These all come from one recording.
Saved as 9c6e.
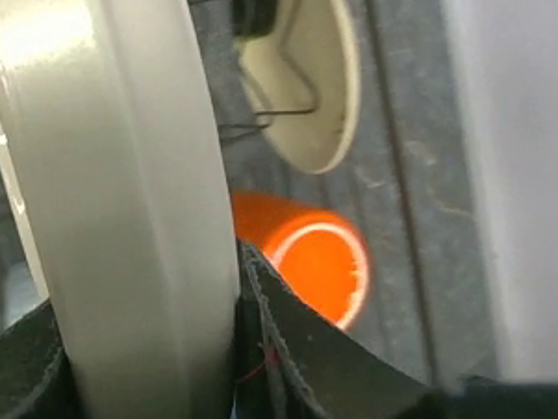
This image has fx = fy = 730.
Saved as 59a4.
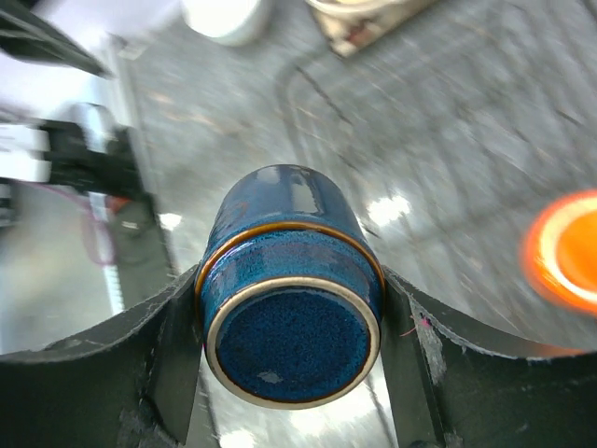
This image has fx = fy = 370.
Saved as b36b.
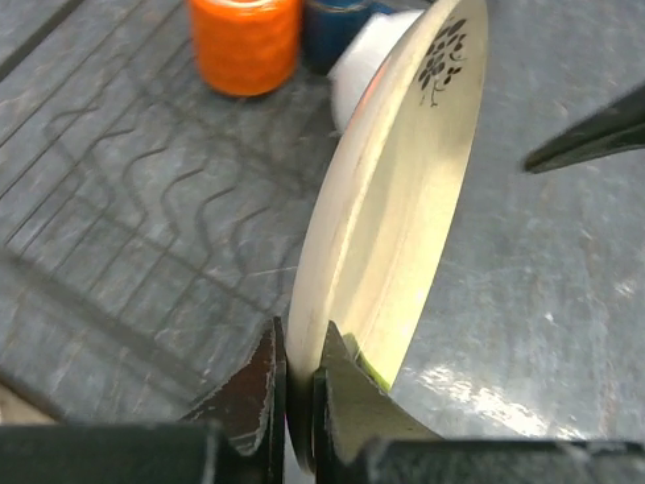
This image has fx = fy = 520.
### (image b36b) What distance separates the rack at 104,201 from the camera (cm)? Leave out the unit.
41.8

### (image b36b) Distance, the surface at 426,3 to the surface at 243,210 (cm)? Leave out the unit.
29.0

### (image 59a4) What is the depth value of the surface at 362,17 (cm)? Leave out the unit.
44.6

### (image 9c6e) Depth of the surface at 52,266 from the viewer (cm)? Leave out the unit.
8.7

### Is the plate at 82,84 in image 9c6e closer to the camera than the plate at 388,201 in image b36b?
Yep.

